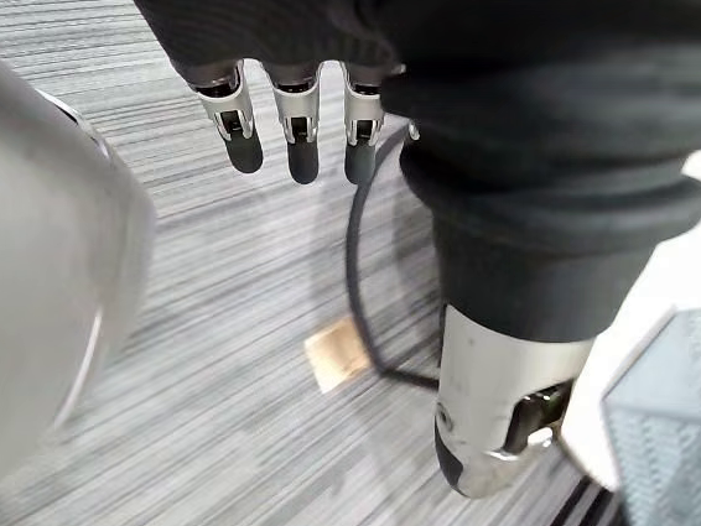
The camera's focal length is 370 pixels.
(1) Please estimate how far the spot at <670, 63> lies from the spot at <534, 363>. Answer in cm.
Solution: 5.0cm
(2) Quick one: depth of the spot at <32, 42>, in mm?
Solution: 497mm
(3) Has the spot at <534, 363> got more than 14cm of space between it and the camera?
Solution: No
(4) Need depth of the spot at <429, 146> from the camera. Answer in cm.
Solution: 6.8cm
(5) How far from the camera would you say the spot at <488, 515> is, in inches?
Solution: 32.2in
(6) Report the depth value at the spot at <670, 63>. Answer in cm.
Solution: 4.6cm
